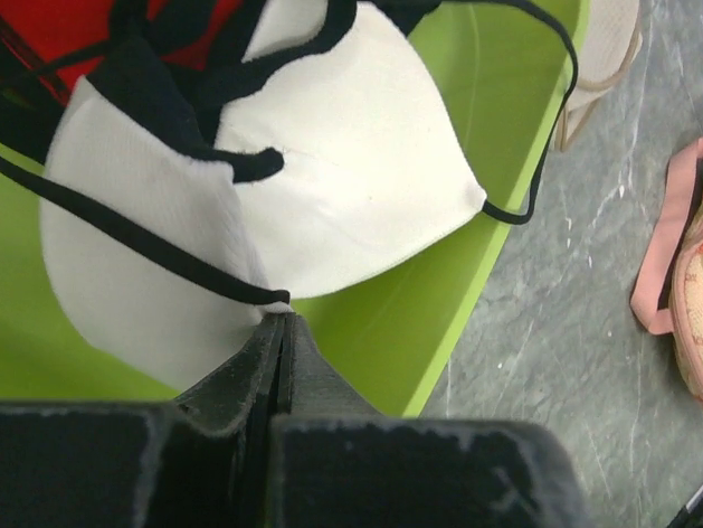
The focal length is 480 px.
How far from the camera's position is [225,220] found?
13.2cm

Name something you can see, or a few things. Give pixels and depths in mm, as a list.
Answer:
- white garment (360, 165): 192 mm

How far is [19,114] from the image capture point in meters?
0.162

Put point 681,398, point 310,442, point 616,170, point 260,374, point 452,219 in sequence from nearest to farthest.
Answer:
point 310,442 < point 260,374 < point 452,219 < point 616,170 < point 681,398

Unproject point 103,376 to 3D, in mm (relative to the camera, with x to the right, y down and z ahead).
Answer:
(-111, 50, 206)

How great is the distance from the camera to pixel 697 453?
1.671 feet

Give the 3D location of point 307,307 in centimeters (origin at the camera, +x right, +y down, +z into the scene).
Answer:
(-2.4, 2.3, 26.4)

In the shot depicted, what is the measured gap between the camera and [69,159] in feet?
0.428

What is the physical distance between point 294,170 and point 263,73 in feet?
0.114

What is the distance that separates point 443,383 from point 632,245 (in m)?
0.239

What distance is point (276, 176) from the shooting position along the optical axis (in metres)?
0.171

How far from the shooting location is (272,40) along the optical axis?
15.9 centimetres

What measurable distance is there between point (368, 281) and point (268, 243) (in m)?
0.097

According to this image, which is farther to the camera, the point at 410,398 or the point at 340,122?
the point at 410,398

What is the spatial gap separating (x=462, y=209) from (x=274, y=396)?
161 millimetres

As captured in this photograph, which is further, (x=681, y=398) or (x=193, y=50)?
(x=681, y=398)

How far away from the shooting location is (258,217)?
0.173 metres

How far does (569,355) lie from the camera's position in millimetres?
397
